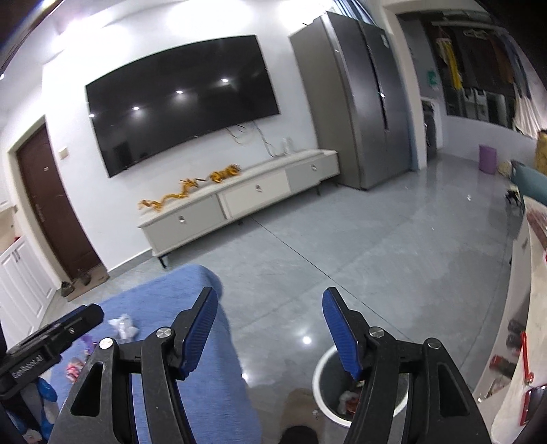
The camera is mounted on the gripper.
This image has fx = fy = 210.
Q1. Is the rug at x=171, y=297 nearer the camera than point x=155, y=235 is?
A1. yes

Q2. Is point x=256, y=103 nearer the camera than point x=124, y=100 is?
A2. no

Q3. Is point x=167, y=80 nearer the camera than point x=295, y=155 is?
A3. yes

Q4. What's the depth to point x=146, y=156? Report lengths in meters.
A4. 1.35 m

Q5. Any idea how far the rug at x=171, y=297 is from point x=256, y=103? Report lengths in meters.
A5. 1.72 m

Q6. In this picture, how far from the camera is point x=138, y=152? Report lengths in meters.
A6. 1.30 m

